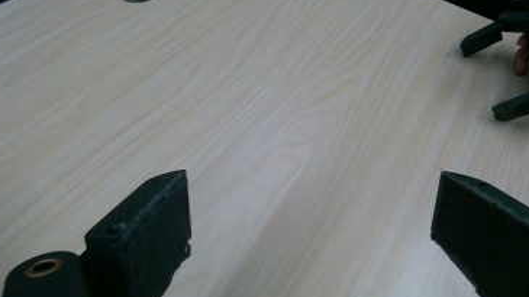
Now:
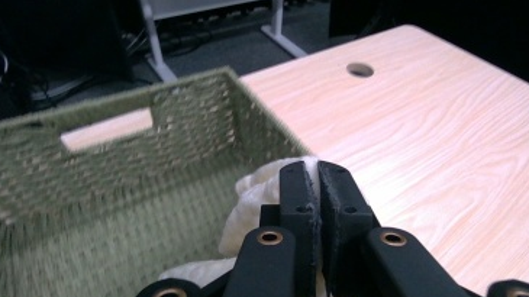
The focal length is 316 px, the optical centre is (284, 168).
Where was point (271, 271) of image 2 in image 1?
on the gripper
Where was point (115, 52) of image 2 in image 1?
out of view
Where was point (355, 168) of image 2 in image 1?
[118, 162]
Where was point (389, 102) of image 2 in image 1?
[180, 33]
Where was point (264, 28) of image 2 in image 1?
out of view
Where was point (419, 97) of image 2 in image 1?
[227, 17]
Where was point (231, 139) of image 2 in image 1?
out of view
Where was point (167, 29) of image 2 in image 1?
out of view
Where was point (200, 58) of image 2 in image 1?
hidden
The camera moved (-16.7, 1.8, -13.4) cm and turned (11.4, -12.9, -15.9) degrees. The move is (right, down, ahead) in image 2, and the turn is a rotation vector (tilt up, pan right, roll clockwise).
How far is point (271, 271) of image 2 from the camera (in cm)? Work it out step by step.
In image 1: it moves with the camera, so can't triangulate
Depth by eye ~ 5.9 cm
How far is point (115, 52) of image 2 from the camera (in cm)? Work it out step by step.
In image 1: out of view, so can't triangulate
Depth by eye ~ 135.2 cm
